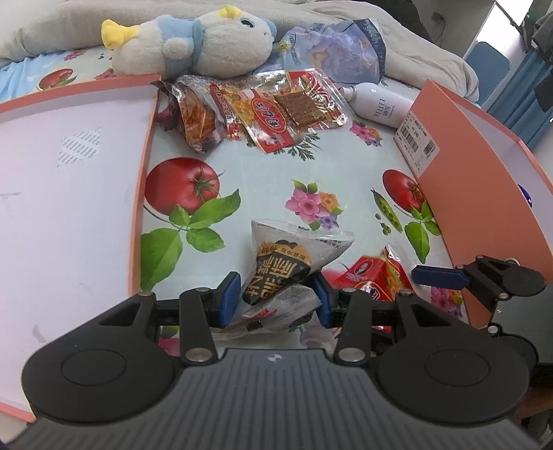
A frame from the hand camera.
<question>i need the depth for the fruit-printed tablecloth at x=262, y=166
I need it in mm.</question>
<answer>255</answer>
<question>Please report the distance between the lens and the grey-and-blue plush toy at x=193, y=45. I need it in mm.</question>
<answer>258</answer>
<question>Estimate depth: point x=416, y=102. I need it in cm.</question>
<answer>30.1</answer>
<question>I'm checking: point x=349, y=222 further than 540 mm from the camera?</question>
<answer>no</answer>
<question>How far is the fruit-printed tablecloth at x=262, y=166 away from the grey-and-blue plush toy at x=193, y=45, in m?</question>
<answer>0.186</answer>
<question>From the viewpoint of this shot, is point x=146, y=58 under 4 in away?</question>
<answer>no</answer>
